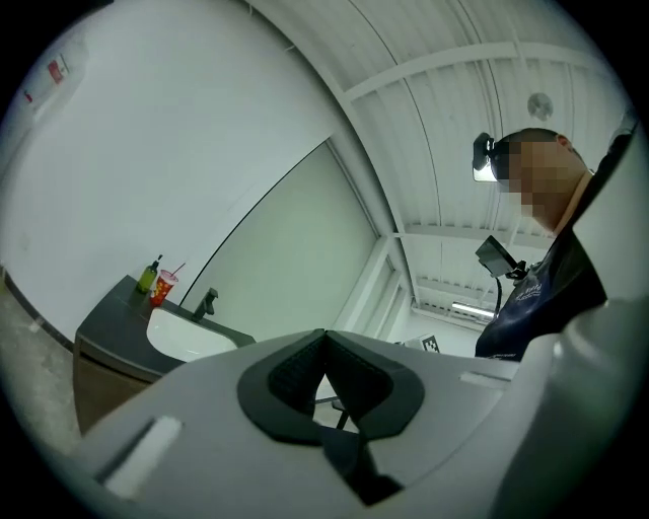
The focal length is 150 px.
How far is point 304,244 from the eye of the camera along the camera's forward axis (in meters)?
1.367

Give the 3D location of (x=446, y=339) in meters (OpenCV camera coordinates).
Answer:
(3.552, 2.387, 3.434)

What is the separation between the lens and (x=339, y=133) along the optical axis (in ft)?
4.134

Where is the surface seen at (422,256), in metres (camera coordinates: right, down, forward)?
(1.883, -0.002, 2.653)

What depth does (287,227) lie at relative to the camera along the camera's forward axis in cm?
122.1

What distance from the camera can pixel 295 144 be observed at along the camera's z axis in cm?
97.0

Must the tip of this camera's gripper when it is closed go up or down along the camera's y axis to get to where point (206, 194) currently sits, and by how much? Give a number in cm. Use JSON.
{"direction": "up", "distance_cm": 38.9}

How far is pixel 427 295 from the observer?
3.781 metres

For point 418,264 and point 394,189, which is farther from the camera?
point 418,264

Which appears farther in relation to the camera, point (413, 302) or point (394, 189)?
point (413, 302)

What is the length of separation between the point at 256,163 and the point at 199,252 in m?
0.620

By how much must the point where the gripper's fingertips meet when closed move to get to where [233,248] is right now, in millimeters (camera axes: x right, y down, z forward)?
(-619, -109, 838)

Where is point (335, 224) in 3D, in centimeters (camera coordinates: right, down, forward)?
(11.6, -34.8, 160.9)

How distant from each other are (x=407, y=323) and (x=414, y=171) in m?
4.489

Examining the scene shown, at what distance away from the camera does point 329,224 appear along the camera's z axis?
1548mm

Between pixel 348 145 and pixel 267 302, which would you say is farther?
pixel 348 145

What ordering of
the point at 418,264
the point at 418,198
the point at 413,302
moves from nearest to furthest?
the point at 418,198 → the point at 418,264 → the point at 413,302

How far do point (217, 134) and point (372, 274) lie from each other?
2.147 metres

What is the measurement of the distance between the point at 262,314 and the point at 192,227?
2.724 ft

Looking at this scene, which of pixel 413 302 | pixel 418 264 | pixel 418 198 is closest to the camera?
pixel 418 198

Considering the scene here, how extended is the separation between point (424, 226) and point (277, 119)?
2247mm

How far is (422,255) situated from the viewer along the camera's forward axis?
263.9cm

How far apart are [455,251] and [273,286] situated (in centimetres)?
272.3

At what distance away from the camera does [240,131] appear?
0.703 metres

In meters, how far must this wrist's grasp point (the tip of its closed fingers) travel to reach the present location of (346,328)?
1.911

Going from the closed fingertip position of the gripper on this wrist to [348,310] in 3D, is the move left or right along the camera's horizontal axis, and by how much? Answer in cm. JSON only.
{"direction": "right", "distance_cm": 30.1}

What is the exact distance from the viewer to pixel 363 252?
2100mm
